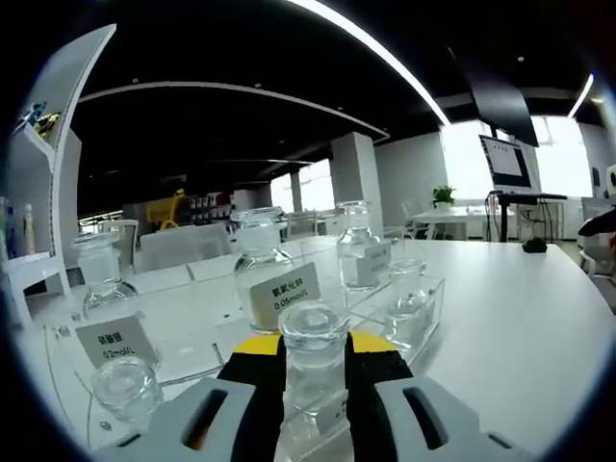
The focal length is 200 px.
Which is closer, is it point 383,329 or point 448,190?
point 383,329

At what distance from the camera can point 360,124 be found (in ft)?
12.791

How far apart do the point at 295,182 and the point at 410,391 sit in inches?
233.24

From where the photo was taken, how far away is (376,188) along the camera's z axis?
14.385ft

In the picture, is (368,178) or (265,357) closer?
(265,357)

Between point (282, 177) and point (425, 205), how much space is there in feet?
13.251

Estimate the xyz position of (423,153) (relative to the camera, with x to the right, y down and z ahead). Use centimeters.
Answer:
(263.4, -194.8, 411.8)

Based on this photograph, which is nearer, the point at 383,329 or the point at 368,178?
the point at 383,329

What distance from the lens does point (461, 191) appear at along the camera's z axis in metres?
3.593

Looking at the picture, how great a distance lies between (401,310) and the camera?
168mm

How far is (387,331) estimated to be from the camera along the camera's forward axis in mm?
147

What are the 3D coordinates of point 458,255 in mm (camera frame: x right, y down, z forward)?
(403, 59, 465)

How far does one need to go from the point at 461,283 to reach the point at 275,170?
6.090m

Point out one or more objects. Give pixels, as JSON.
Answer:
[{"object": "transparent reagent rack", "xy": [435, 305]}, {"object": "clear glass reagent bottle", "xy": [314, 332]}, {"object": "stand", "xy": [503, 219]}]

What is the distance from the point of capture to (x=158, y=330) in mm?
81

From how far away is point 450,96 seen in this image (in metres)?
2.441

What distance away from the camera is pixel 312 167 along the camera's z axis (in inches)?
217.72

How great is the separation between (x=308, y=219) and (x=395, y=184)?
3.216 m
